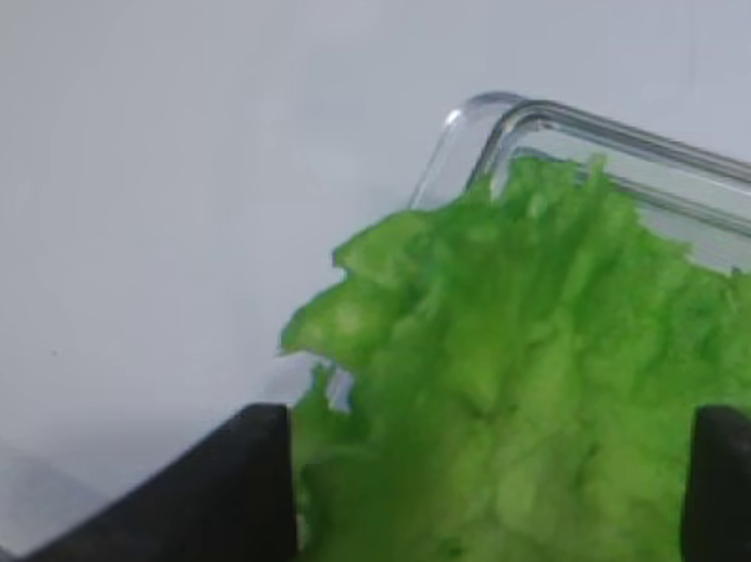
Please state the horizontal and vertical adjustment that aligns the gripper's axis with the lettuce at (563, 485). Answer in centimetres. 1.4 centimetres to the right, 2.8 centimetres down
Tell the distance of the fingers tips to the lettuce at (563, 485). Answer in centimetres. Approximately 4.9 centimetres
